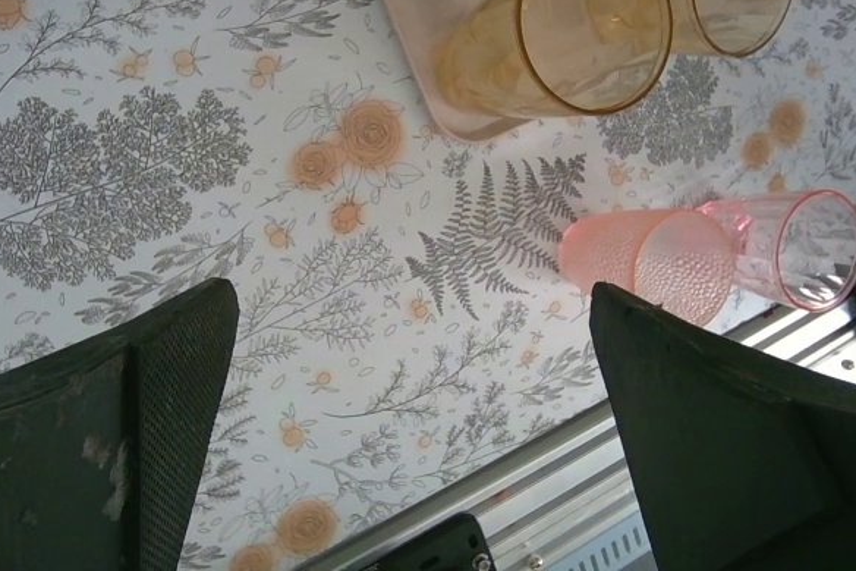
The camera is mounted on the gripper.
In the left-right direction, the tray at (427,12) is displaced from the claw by 0.9 cm to the right.
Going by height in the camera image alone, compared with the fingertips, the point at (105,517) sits lower.
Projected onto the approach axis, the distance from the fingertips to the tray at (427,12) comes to 26.6 cm.
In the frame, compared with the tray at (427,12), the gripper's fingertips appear lower.
